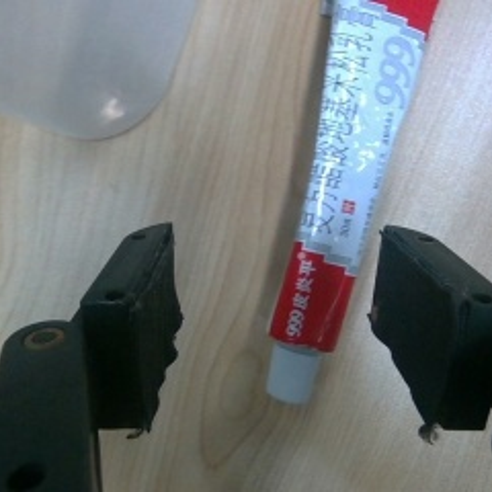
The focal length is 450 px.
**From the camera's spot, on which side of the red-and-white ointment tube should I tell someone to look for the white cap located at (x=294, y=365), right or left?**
Left

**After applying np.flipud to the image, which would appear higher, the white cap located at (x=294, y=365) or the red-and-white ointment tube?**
The white cap

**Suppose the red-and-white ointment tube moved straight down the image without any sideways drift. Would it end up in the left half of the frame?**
No

